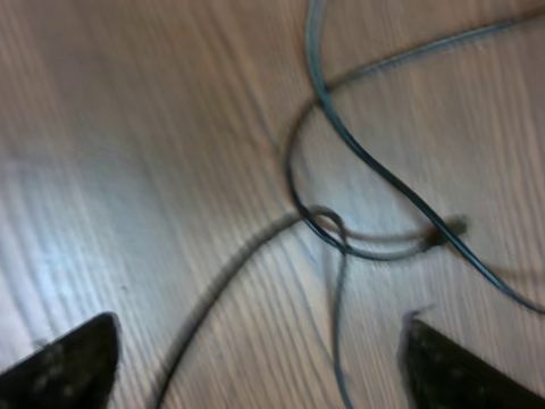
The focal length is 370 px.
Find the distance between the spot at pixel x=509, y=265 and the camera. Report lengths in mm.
approximately 257 millimeters
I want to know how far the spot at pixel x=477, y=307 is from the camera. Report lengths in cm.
approximately 26.0 centimeters
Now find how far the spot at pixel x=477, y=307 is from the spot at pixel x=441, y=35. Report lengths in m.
approximately 0.184 meters
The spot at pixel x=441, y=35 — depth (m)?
approximately 0.231 meters
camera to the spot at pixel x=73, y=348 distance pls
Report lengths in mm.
approximately 72 millimeters
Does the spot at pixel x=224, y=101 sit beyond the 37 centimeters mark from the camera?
no
